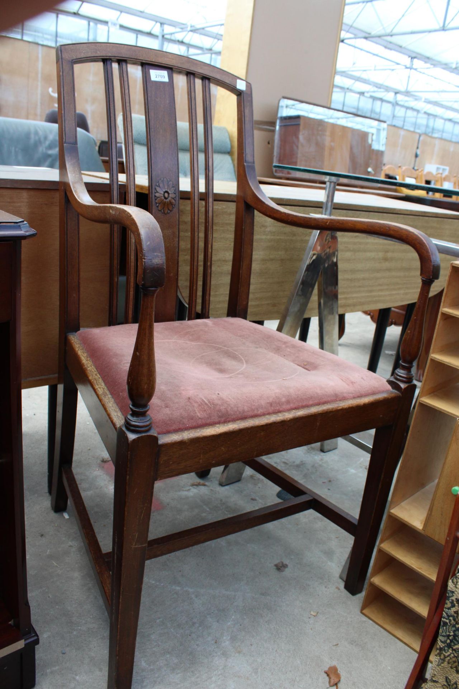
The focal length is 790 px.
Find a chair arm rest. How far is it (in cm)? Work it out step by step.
Position in the image: (145, 280)
Opposite edges: (75, 146), (149, 429)
Size in pixels = √((149 − 75)² + (429 − 146)²) = 293 px
Real size ≈ 42.6 cm
Depth = focal length × real size / size in pixels = 790 × 42.6 / 293 = 114.9 cm
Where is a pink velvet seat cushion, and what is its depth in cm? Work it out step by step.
Position in the image: (226, 370)
Opposite edges: (93, 362), (388, 387)
Size in pixels = √((388 − 93)² + (387 − 362)²) = 296 px
Real size ≈ 52.0 cm
Depth = focal length × real size / size in pixels = 790 × 52.0 / 296 = 138.8 cm
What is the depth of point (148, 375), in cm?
114.2
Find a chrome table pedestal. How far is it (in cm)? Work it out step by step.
Position in the image: (301, 297)
Opposite edges: (239, 479), (339, 179)
Size in pixels = √((339 − 239)² + (479 − 179)²) = 316 px
Real size ≈ 78.5 cm
Depth = focal length × real size / size in pixels = 790 × 78.5 / 316 = 196.2 cm
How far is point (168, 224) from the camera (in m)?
1.601
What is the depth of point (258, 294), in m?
2.005
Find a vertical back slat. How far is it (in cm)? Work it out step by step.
Position in the image: (113, 186)
Opposite edges: (109, 60), (116, 322)
Size in pixels = √((116 − 109)² + (322 − 60)²) = 262 px
Real size ≈ 51.5 cm
Depth = focal length × real size / size in pixels = 790 × 51.5 / 262 = 155.3 cm
